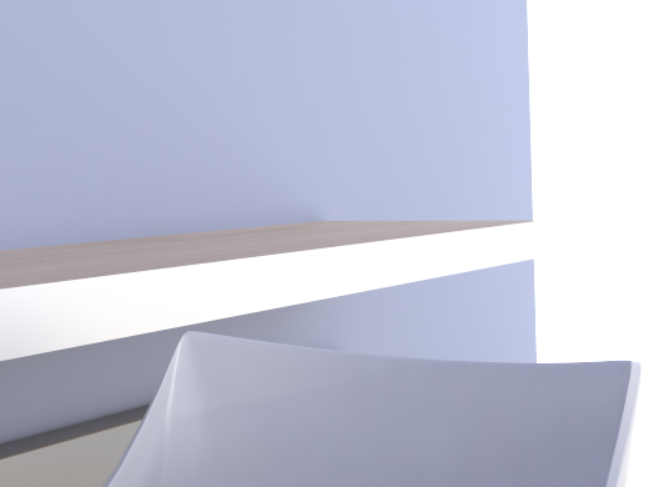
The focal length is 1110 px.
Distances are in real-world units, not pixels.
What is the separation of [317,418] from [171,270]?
256 millimetres

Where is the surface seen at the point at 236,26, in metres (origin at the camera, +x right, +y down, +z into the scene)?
(-0.15, -0.37, 1.91)

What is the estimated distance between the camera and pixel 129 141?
5.64 feet

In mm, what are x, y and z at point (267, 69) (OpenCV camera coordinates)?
(-99, -308, 1972)

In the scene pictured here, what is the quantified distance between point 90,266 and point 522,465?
55 centimetres

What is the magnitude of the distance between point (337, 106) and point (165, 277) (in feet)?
3.46

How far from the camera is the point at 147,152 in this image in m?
1.75

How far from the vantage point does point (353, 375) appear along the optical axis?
0.97 metres

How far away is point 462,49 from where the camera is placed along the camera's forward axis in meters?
2.51

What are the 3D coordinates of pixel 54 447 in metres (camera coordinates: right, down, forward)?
(-0.35, 0.27, 1.52)

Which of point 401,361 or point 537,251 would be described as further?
point 537,251

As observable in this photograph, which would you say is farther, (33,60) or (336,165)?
(336,165)

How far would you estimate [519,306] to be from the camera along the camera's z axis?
9.03ft

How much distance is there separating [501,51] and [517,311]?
646mm

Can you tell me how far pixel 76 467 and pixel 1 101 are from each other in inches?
19.8

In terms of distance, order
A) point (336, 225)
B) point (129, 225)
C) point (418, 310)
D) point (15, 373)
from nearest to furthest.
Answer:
1. point (15, 373)
2. point (129, 225)
3. point (336, 225)
4. point (418, 310)

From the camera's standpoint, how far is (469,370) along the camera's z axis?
0.91 meters

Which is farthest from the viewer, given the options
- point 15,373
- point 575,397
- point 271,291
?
point 15,373

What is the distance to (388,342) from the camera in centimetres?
229

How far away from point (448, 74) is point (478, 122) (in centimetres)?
17

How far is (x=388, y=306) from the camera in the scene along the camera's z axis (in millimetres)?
2283

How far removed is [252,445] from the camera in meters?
1.00

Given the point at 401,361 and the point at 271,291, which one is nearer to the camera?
the point at 401,361
